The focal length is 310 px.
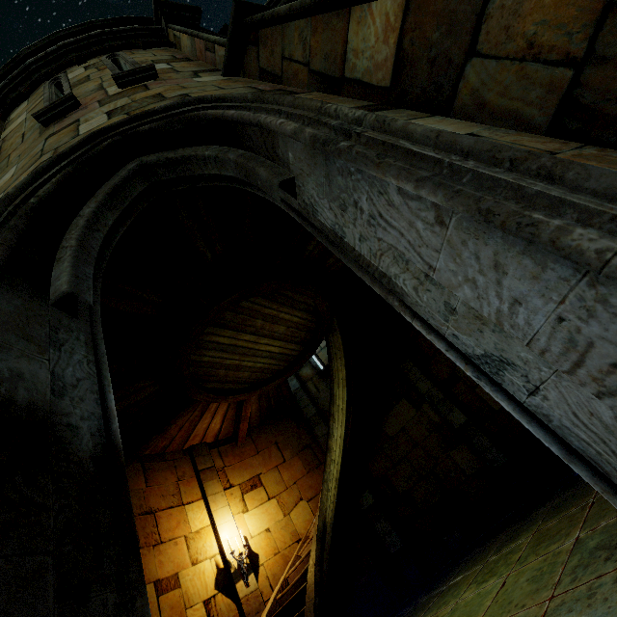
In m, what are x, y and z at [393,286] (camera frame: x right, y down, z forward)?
(0.40, -0.10, 1.46)

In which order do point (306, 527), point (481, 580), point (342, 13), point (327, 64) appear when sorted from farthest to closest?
point (306, 527) → point (481, 580) → point (327, 64) → point (342, 13)

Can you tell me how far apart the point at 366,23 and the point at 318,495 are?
32.2ft

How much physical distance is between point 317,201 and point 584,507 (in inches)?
217

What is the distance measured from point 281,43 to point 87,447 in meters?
3.57

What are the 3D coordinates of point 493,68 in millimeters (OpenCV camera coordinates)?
(911, -1182, 1521)

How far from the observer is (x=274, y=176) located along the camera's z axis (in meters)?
1.88

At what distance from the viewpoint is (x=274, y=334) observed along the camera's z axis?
23.5 feet

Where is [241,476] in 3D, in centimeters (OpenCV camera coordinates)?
(-192, 481, 882)

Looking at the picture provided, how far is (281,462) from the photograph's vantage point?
368 inches

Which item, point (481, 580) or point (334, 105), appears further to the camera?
point (481, 580)

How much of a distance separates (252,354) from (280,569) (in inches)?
206

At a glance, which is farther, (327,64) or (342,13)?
(327,64)

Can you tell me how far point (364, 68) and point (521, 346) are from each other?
221 centimetres

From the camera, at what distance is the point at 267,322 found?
6781 mm

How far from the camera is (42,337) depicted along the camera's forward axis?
1406mm

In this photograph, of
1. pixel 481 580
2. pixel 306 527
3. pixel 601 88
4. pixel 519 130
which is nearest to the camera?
pixel 601 88

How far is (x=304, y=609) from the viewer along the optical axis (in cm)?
512

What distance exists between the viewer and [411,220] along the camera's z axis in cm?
117

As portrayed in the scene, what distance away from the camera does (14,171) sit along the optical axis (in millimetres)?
3125

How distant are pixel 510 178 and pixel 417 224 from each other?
1.03 feet

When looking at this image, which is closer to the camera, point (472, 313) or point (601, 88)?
point (472, 313)

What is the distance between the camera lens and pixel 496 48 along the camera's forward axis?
148 centimetres
